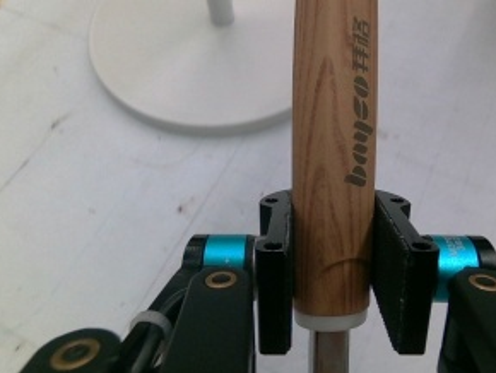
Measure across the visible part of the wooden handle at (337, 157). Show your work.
Actual size ≈ 1.7 cm
Endpoints: (295, 157), (374, 158)
Size in pixels = sqrt((374 - 295)^2 + (158 - 157)^2) = 79 px
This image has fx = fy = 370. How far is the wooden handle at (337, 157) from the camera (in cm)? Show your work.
Distance from the camera = focal length * actual size / size in pixels = 370 * 1.7 / 79 = 8.0 cm
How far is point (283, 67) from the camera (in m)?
0.273
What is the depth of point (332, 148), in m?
0.080
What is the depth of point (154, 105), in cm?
25.8
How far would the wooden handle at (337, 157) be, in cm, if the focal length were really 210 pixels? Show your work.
Distance from the camera = focal length * actual size / size in pixels = 210 * 1.7 / 79 = 4.5 cm
